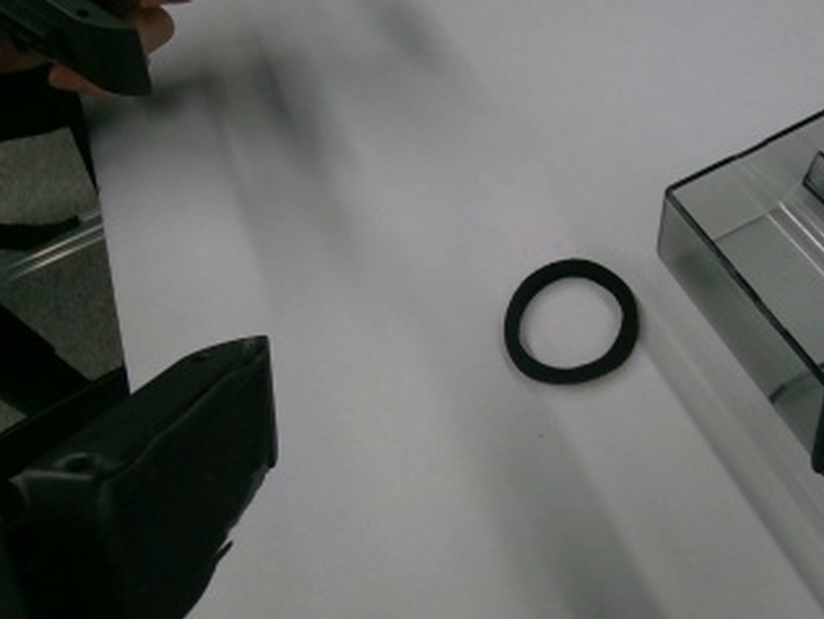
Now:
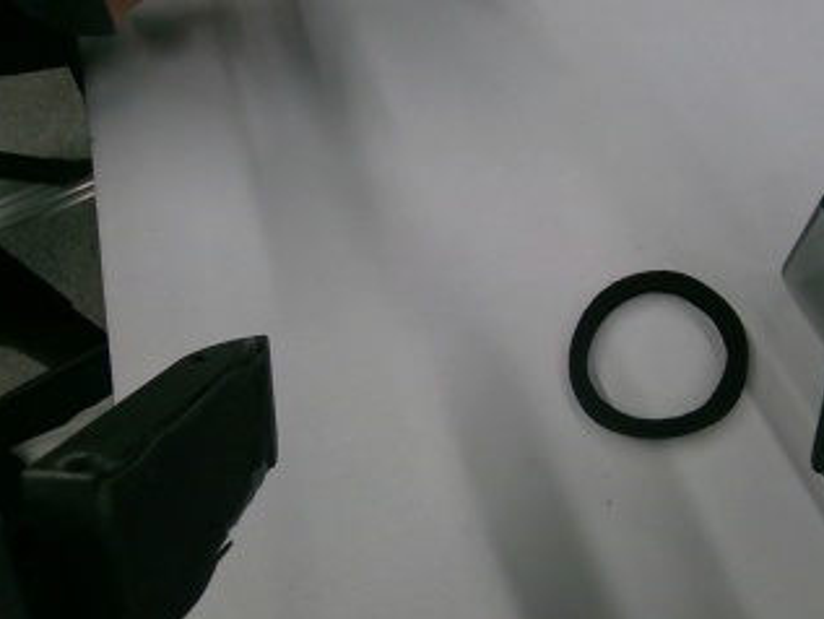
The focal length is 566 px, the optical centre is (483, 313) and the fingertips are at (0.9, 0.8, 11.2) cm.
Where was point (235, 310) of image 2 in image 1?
[234, 320]
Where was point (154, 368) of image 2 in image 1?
[158, 370]
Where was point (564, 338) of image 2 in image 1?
[500, 316]
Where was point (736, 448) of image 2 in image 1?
[634, 386]
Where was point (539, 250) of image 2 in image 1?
[478, 252]
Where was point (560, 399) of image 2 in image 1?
[499, 362]
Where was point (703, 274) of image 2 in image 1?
[601, 259]
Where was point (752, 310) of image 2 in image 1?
[640, 283]
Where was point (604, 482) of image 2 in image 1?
[536, 420]
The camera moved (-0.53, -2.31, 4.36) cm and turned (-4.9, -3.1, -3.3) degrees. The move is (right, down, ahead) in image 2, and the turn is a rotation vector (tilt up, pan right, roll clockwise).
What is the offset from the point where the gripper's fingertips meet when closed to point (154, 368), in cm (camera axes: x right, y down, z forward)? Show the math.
Match in image 1: (158, 370)
Lens distortion: small
With the camera's turn undone = (158, 370) rotated by (4.9, 3.1, 3.3) degrees = (197, 303)
Shift in y = 303 − 368 = -65 px
Pixels from centre = 303 − 313 = -10 px
Depth = (focal length × move down − pixels from centre × move ahead) ÷ shift = (566 × (-2.31) − (-10) × 4.36) ÷ (-65) = (-1307.46 − (-43.6)) ÷ (-65) = -1263.86 ÷ (-65) = 19.4 cm
Right of the camera = (x − centre x) × depth ÷ focal length = (154 − 483) × 19.4 ÷ 566 = -11.3 cm
Down from the camera = (y − centre y) × depth ÷ focal length = (368 − 313) × 19.4 ÷ 566 = 1.9 cm
Offset = (right, down, depth) − fingertips = (-11.3, 1.9, 19.4) − (0.9, 0.8, 11.2) = (-12.2, 1.1, 8.2) cm
Is that point where the fingertips would close? no
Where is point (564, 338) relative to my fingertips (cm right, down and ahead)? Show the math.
Match in image 1: (500, 316)
Lens distortion: small
With the camera's turn undone = (500, 316) rotated by (4.9, 3.1, 3.3) degrees = (532, 269)
Shift in y = 269 − 338 = -69 px
Pixels from centre = 269 − 313 = -44 px
Depth = (focal length × move down − pixels from centre × move ahead) ÷ shift = (566 × (-2.31) − (-44) × 4.36) ÷ (-69) = (-1307.46 − (-191.84)) ÷ (-69) = -1115.62 ÷ (-69) = 16.2 cm
Right of the camera = (x − centre x) × depth ÷ focal length = (564 − 483) × 16.2 ÷ 566 = 2.3 cm
Down from the camera = (y − centre y) × depth ÷ focal length = (338 − 313) × 16.2 ÷ 566 = 0.7 cm
Offset = (right, down, depth) − fingertips = (2.3, 0.7, 16.2) − (0.9, 0.8, 11.2) = (1.4, -0.1, 5.0) cm
Is that point where the fingertips would close? no
